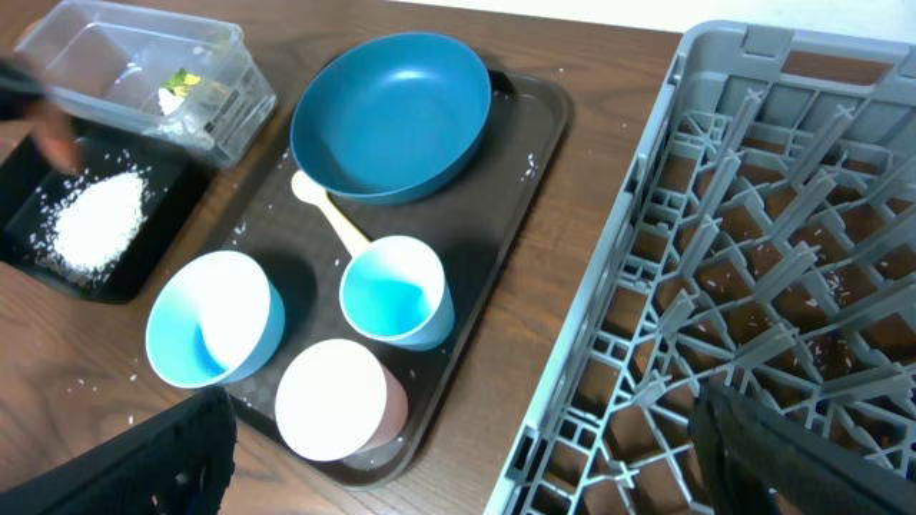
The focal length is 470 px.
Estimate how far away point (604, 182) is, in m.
0.42
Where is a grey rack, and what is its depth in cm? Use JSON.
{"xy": [754, 248], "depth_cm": 35.4}
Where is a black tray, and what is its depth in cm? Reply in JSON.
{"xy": [465, 221], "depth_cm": 43.1}
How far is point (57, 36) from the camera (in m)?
0.58
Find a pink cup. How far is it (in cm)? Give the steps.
Location: (341, 398)
Opposite edges: (319, 342), (355, 452)
Apparent size = sqrt((355 - 319)^2 + (452 - 342)^2) = 116 px
Real size: about 7.7 cm
Depth = focal length * real size / apparent size = 470 * 7.7 / 116 = 31.2 cm
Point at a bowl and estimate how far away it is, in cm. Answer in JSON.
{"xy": [218, 316], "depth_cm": 44.7}
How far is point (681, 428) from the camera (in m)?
0.32
